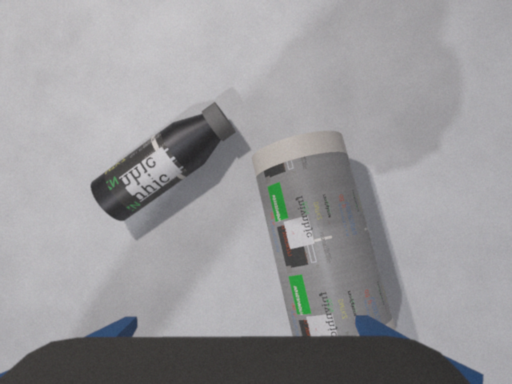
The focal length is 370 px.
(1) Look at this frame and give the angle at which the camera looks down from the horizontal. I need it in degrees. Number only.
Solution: 76
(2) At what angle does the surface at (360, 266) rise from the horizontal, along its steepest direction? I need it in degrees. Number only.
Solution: 39
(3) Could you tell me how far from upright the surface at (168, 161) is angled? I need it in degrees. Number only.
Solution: 61
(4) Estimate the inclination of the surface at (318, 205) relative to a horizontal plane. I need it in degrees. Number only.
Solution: 9
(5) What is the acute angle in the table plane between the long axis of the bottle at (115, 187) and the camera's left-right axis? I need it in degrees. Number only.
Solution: 33
